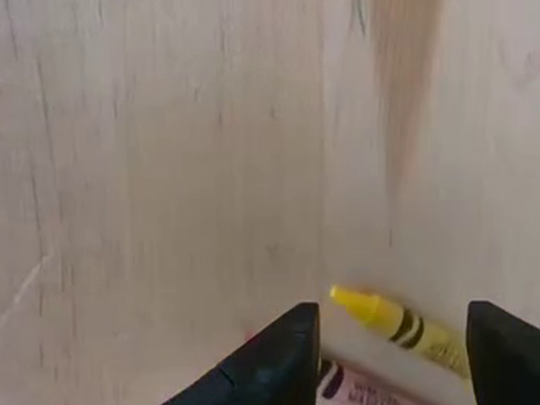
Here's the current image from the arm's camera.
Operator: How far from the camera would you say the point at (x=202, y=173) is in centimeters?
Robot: about 12.0 centimeters
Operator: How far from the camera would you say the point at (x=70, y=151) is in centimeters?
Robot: about 11.6 centimeters
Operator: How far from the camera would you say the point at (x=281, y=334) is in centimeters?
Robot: about 8.6 centimeters
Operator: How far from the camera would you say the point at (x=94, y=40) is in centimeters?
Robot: about 11.5 centimeters
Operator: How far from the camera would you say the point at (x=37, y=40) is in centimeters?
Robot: about 11.4 centimeters
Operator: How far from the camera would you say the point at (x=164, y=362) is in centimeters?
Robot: about 12.2 centimeters
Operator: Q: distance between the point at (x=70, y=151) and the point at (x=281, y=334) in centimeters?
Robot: about 6.2 centimeters
